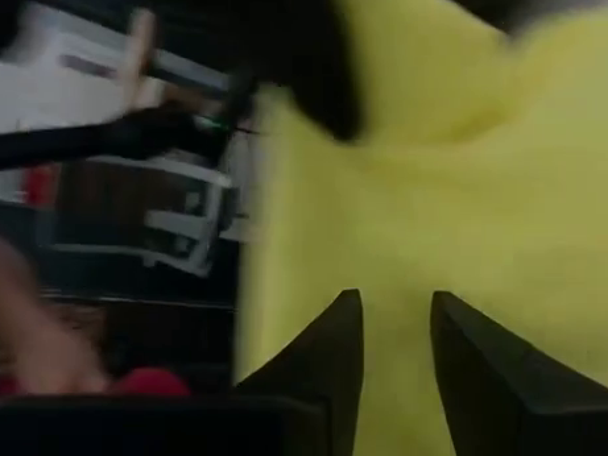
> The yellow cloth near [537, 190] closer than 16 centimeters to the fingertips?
yes
